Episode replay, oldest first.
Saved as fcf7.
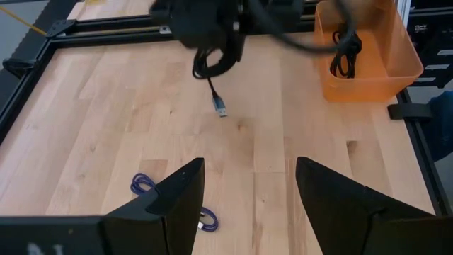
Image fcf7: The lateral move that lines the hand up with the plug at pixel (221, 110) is 24 millimetres to the left.
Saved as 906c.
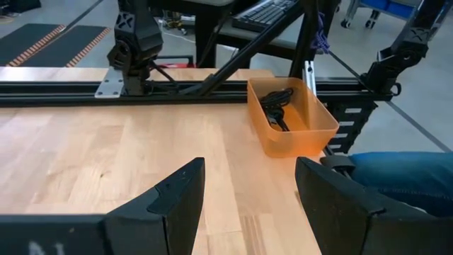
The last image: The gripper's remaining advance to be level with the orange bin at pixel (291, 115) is 394 millimetres.
